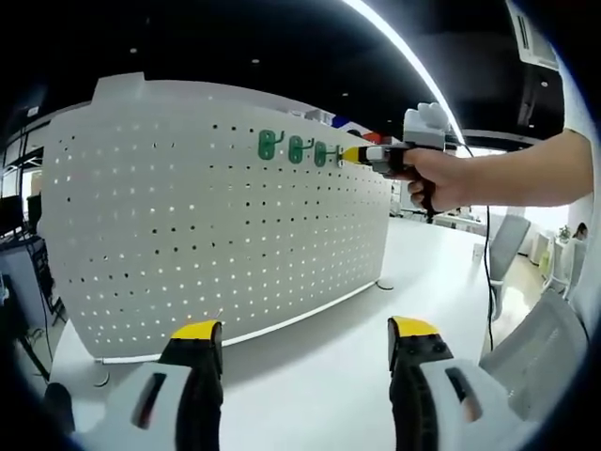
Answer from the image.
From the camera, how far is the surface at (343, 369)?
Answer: 246 mm
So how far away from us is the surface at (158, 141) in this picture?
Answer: 172 mm
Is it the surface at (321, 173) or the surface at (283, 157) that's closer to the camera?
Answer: the surface at (283, 157)
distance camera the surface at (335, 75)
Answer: 2315 mm
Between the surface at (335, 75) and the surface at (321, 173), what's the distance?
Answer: 3016 mm
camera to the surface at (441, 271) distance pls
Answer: 605 mm
